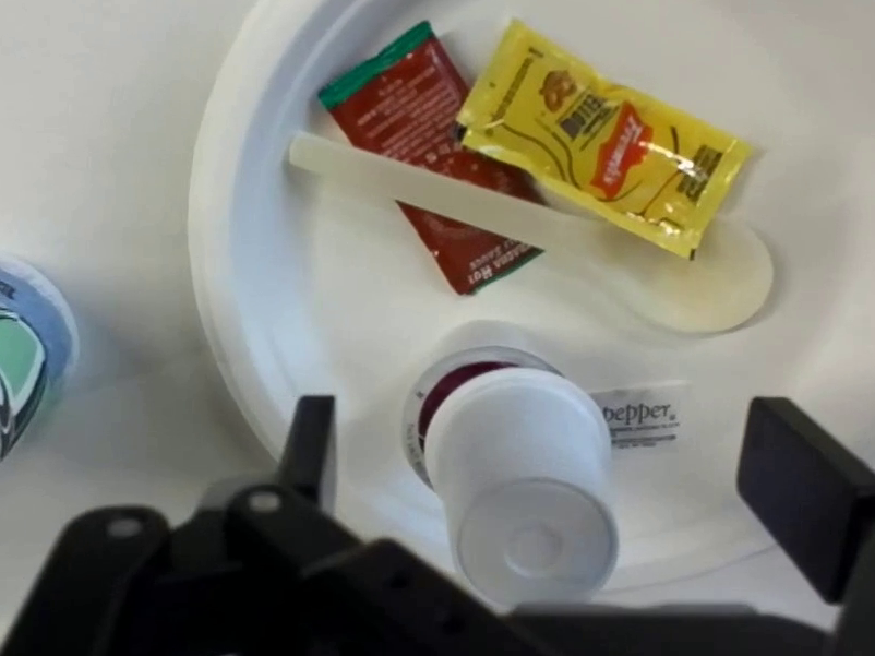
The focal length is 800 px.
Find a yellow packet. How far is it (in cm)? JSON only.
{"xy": [616, 148], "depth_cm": 22.8}
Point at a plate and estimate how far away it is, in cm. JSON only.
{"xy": [801, 39], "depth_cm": 21.8}
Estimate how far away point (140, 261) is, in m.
0.260
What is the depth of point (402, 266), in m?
0.251
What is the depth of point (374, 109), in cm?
23.0
